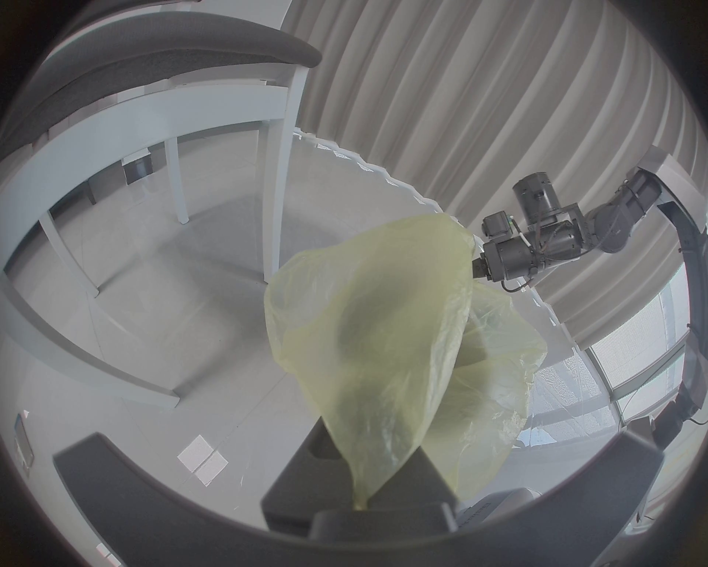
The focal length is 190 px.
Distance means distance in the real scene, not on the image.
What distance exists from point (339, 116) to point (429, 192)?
856 millimetres

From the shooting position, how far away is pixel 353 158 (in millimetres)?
1240

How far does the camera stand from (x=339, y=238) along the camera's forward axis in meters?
0.64

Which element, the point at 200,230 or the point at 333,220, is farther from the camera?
the point at 333,220

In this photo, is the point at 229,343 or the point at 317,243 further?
the point at 317,243

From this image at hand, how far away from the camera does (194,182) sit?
0.58m

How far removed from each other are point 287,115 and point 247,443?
1.641 ft

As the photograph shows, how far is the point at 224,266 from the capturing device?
1.412 ft

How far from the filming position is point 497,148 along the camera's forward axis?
738 millimetres

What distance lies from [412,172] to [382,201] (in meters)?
0.43

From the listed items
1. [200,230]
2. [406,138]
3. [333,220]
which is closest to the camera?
[200,230]

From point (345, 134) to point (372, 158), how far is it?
271mm

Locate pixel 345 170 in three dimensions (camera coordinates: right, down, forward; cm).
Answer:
(-4.5, -68.3, 104.3)

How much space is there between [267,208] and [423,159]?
116.4 centimetres

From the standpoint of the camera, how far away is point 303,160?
961mm

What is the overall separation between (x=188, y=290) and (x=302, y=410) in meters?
0.37

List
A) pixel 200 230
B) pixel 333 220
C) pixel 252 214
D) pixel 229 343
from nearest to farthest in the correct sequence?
pixel 229 343, pixel 200 230, pixel 252 214, pixel 333 220

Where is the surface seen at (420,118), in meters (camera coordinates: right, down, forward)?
(0.390, -0.954, 0.846)

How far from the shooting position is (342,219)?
0.71 meters

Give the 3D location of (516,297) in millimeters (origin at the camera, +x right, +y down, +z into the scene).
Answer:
(956, 77, 907)

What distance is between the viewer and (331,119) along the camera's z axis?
1.12 m

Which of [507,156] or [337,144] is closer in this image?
[507,156]

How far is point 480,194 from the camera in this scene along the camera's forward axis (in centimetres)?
94.5
